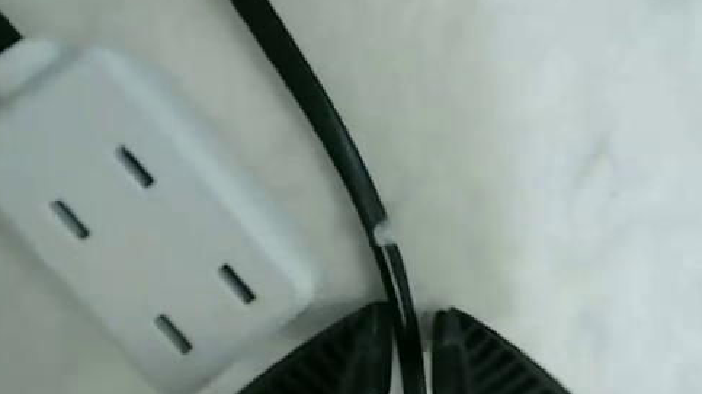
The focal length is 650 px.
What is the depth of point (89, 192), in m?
0.119
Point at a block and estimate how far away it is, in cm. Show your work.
Pixel: (138, 226)
Edges: (2, 51), (255, 345)
Apparent span = sqrt((255 - 2)^2 + (345 - 51)^2) = 388 px
True span: about 6.8 cm
Distance from the camera = focal length * true span / apparent span = 650 * 6.8 / 388 = 11.4 cm
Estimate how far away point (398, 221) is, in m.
0.130
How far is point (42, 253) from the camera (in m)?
0.121
